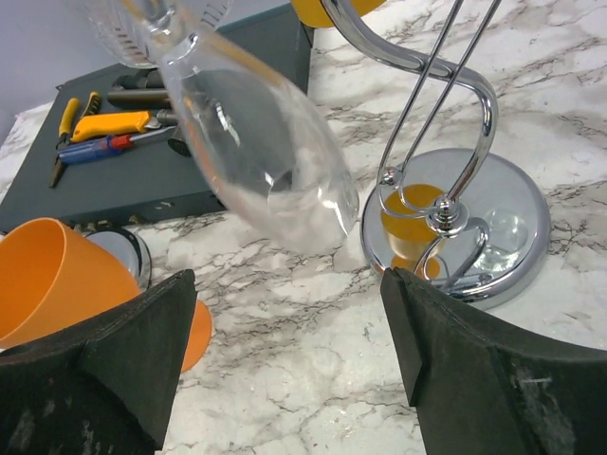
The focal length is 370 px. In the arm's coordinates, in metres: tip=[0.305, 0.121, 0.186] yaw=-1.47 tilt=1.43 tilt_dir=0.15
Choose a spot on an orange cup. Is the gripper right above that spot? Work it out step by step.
Orange cup: pixel (60, 280)
Spot straight below the gripper: (381, 365)
Gap right in the picture ~ -0.151 m
Gap up in the picture ~ 0.028 m
Picture right, in the arm's axes = (cos(yaw), sin(yaw)) = (cos(-1.47), sin(-1.47)) = (0.101, -0.995)
Picture up, in the arm's axes = (-sin(yaw), cos(yaw)) = (0.995, 0.101)
Move = gap right * picture right + gap up * picture up = -0.151 * (0.101, -0.995) + 0.028 * (0.995, 0.101) = (0.013, 0.153) m
New position = tip + move = (0.305, 0.121) + (0.013, 0.153) = (0.318, 0.274) m
Distance to move = sqrt(0.013**2 + 0.153**2) = 0.154 m
Lined up (within 0.02 m)? 0.154 >= 0.02, so no
